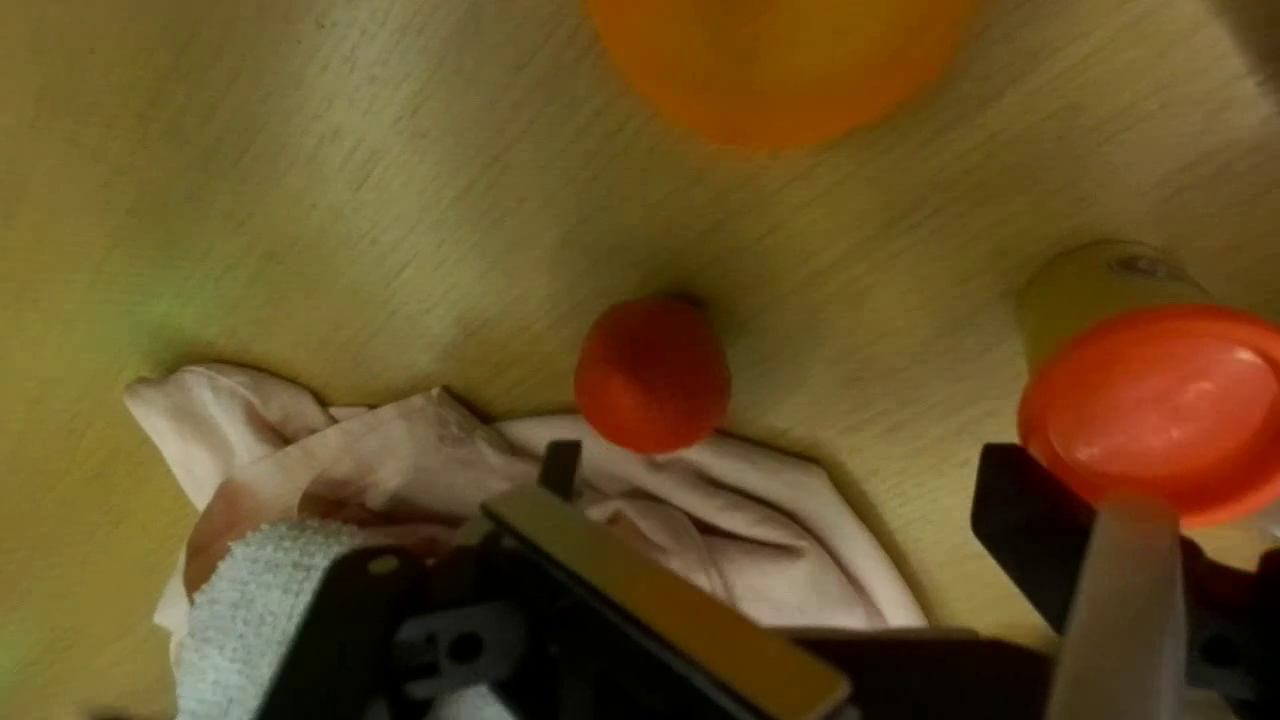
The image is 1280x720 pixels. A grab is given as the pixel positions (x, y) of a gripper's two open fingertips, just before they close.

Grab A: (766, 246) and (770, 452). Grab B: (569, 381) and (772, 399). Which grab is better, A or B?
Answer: B

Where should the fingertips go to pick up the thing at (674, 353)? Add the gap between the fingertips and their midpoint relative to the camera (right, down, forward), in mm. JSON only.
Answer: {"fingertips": [[564, 304], [768, 401]], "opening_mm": 65, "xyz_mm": [7, -3, 212]}

